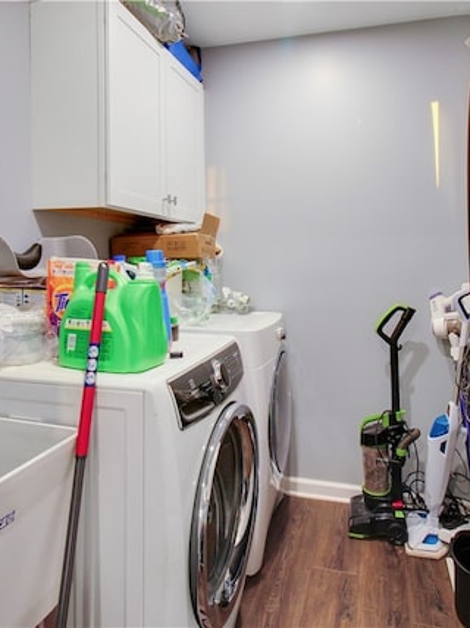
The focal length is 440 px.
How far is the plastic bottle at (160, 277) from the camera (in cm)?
153.5
